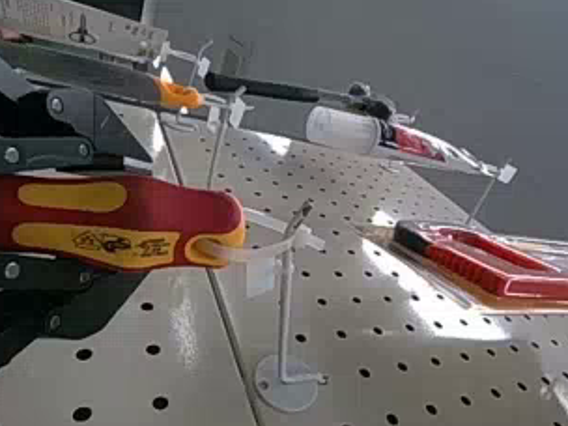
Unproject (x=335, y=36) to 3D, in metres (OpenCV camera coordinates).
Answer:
(0.233, -0.794, 1.801)

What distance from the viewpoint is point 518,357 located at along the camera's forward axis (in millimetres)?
288

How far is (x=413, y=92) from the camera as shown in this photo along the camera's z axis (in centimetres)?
152.0

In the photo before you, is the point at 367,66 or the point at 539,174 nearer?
the point at 539,174

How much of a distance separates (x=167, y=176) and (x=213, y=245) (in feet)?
0.82

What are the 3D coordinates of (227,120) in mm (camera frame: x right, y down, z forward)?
(-41, -67, 300)

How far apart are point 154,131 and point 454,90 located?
120.8cm

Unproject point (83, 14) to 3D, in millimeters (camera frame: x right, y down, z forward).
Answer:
(-177, -177, 371)

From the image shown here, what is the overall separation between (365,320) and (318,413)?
88 millimetres

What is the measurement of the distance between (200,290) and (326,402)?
9.7 centimetres

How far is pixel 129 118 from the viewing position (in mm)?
453

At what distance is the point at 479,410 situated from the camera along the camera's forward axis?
229 mm

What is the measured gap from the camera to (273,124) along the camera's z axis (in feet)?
6.35

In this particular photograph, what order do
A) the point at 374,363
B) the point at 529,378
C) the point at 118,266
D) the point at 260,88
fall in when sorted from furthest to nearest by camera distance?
1. the point at 260,88
2. the point at 529,378
3. the point at 374,363
4. the point at 118,266

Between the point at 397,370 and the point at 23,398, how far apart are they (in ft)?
0.60

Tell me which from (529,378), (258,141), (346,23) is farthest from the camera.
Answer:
(346,23)

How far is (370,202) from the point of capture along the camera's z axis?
1.537 feet

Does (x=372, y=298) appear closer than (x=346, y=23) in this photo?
Yes

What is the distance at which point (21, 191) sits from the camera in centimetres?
11.5

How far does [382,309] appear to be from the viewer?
288mm

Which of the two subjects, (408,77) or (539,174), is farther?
(408,77)

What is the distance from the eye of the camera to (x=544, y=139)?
1078mm

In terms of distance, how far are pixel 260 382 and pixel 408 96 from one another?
1.53 meters
